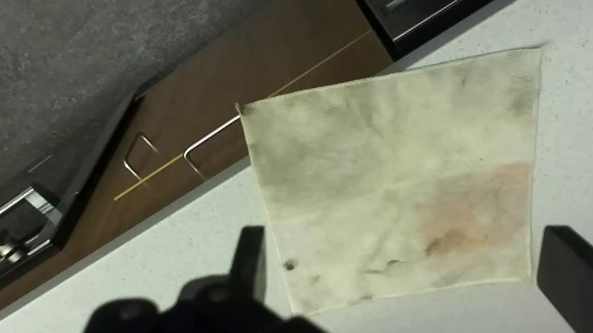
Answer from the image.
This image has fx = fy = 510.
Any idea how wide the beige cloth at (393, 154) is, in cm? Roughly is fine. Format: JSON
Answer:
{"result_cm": 29}
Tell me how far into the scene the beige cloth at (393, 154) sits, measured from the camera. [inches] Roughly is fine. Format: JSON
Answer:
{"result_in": 21}
